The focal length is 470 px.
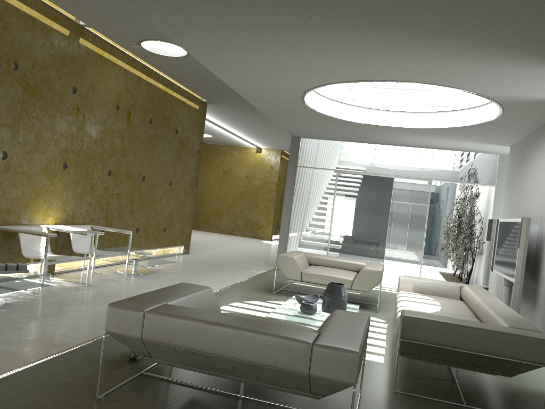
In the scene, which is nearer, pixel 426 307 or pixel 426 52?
pixel 426 52

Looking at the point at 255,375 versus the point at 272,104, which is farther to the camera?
the point at 272,104

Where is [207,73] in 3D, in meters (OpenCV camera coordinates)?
(-1.08, -2.17, 7.83)

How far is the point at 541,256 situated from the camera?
5.48 metres

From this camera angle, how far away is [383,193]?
904cm

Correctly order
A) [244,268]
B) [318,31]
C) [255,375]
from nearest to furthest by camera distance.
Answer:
[255,375]
[318,31]
[244,268]

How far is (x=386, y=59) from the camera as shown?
429 centimetres

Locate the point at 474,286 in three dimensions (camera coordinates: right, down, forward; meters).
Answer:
(2.46, 1.00, 5.76)

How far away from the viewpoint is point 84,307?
189 inches

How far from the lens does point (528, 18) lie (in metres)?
3.14

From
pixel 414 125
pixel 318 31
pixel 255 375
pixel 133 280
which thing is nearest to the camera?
pixel 255 375

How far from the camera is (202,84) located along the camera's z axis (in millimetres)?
8651

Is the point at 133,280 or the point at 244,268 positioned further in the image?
the point at 244,268

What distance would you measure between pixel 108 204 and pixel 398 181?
5.23 metres

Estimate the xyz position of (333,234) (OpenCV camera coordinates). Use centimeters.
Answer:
(121, 58, 926)

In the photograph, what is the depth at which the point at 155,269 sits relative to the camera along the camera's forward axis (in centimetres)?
765

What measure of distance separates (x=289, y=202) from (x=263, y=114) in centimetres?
244

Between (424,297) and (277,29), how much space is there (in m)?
3.39

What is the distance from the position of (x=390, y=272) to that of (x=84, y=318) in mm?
6068

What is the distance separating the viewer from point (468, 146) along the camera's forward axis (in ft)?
27.1

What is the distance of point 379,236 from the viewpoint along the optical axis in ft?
29.6

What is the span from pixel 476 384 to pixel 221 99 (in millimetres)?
7369

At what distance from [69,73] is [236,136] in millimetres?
8916
